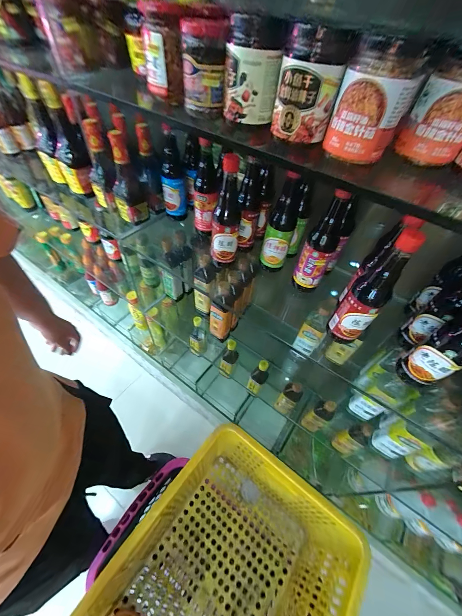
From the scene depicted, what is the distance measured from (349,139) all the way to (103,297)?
1215 millimetres

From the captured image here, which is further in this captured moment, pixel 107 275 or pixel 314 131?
pixel 107 275

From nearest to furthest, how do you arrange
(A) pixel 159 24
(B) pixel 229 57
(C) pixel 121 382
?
(B) pixel 229 57 < (A) pixel 159 24 < (C) pixel 121 382

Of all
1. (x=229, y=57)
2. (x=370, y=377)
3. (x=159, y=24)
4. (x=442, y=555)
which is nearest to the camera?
(x=229, y=57)

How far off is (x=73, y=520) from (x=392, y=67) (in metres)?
1.014

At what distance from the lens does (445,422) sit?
0.495 metres

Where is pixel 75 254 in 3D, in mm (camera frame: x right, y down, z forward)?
(-798, -275, 1290)

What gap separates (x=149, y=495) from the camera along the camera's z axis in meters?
0.734

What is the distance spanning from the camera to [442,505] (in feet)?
2.392

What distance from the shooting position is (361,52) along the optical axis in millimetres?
233

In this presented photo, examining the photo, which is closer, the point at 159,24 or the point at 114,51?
the point at 159,24

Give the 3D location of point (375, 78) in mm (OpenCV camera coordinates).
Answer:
(134, -212, 232)

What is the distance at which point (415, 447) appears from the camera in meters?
0.573

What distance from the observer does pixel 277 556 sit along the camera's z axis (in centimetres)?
67.9

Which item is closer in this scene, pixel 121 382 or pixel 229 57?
pixel 229 57

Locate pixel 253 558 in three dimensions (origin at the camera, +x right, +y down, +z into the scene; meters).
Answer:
(0.059, 0.669, 0.670)

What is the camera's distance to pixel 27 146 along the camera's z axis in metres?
0.915

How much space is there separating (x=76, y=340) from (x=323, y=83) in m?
0.723

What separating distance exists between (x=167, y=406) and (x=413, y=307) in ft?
4.267

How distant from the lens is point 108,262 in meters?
1.161

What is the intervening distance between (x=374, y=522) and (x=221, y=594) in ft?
1.988

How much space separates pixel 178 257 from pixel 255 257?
0.253 m

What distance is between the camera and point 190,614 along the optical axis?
60.7 cm
